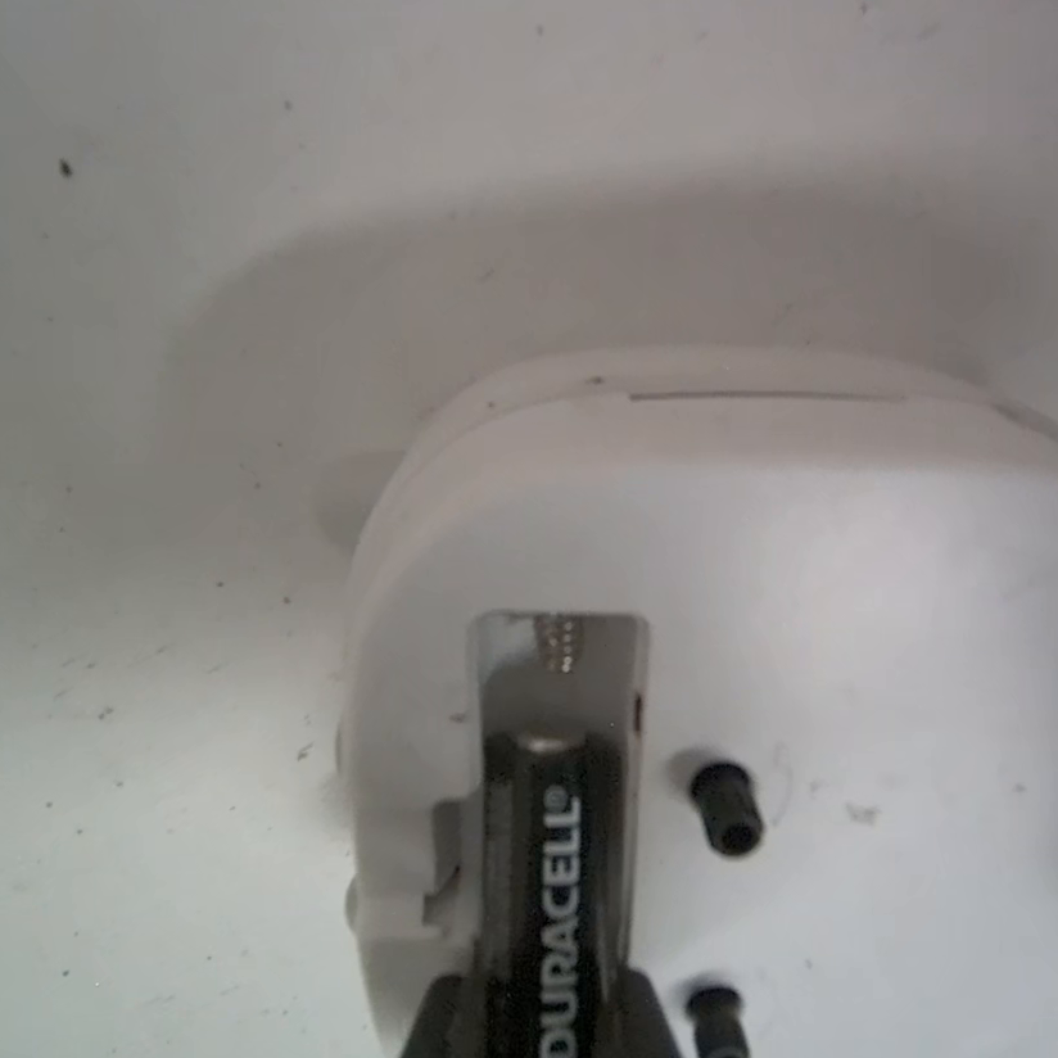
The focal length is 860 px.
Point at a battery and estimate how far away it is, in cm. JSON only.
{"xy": [545, 815], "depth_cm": 8.6}
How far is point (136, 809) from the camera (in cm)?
13.1
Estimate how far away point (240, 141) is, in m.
0.096
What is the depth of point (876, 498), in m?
0.080
